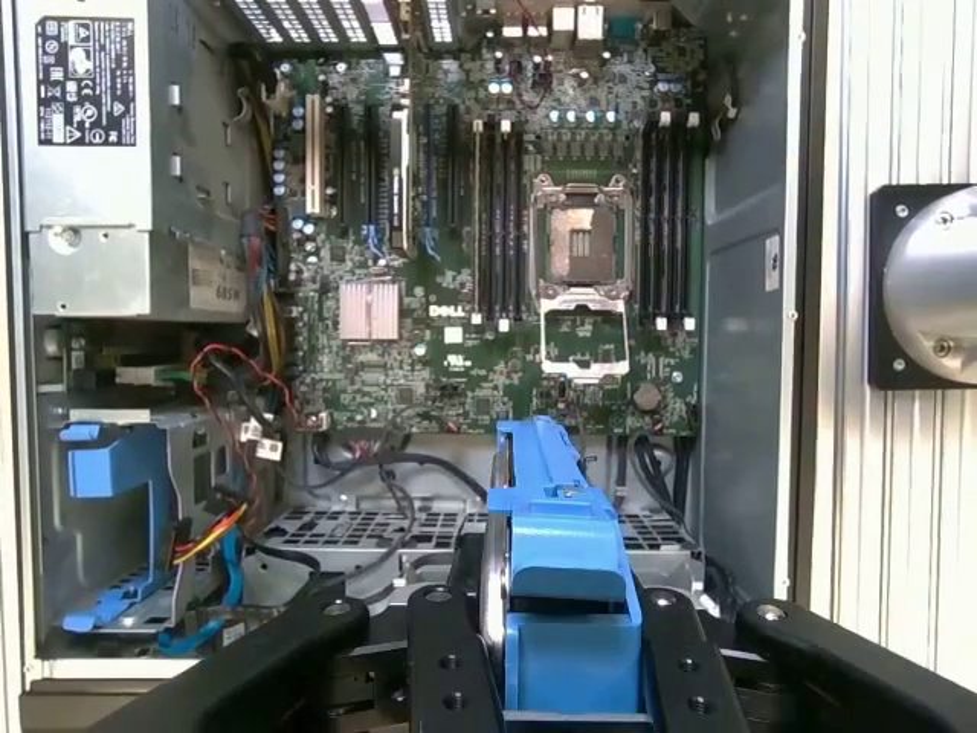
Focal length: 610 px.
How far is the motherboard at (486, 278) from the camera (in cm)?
45.4
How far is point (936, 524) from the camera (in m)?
0.490
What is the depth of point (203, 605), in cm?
34.6
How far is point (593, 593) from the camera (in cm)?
9.9
